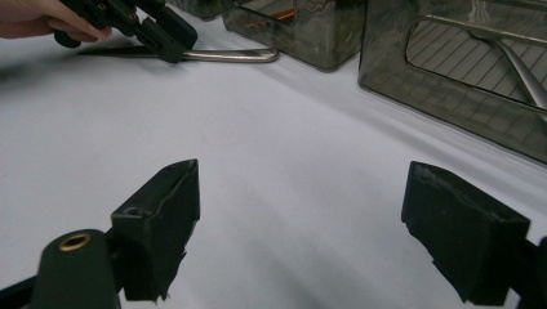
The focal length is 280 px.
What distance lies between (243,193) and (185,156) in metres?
0.054

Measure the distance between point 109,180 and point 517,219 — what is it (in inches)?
8.11

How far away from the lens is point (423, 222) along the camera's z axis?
0.284 feet

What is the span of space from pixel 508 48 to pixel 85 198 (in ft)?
1.076

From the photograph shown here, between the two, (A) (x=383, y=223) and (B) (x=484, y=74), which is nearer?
(A) (x=383, y=223)

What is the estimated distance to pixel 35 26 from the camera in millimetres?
258

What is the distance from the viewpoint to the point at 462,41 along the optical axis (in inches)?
9.12

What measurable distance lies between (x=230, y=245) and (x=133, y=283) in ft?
0.268

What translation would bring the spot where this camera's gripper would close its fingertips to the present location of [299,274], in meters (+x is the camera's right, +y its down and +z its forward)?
(0.004, 0.050, 0.018)

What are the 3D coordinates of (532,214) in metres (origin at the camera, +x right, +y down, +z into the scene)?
(0.123, 0.029, 0.133)

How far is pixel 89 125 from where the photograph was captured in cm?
22.9

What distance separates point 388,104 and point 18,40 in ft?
1.491

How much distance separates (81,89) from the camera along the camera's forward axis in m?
0.267

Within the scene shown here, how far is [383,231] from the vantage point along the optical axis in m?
0.137

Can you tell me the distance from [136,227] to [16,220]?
0.576 ft

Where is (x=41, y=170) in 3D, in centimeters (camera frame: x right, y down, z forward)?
(-16.8, 1.2, 20.2)

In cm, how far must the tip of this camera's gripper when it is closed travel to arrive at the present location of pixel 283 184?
5.3

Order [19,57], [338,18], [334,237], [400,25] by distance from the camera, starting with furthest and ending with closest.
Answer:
[19,57]
[338,18]
[400,25]
[334,237]

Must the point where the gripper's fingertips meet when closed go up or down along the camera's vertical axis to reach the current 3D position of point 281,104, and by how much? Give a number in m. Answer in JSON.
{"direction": "up", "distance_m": 0.044}

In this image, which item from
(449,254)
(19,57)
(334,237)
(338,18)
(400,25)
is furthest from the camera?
(19,57)

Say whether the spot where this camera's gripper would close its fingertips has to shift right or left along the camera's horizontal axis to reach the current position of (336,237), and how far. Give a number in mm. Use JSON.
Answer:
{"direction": "right", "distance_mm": 22}

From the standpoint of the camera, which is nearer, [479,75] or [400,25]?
[400,25]

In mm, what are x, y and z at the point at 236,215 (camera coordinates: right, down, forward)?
(-20, 34, 156)

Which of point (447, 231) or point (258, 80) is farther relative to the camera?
point (258, 80)

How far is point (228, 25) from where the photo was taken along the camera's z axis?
29.5cm

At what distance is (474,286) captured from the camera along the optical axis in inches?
2.67

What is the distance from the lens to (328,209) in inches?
5.90
